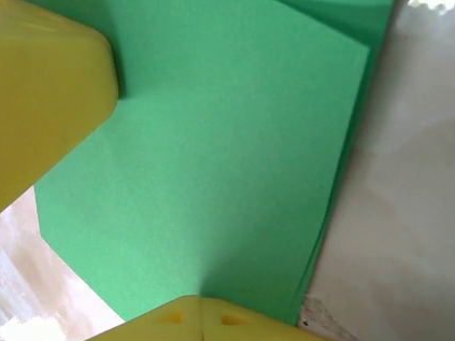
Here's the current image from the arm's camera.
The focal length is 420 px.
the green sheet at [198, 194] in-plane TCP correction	0.1 in to the left, 1.2 in up
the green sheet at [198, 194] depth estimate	3.2 in
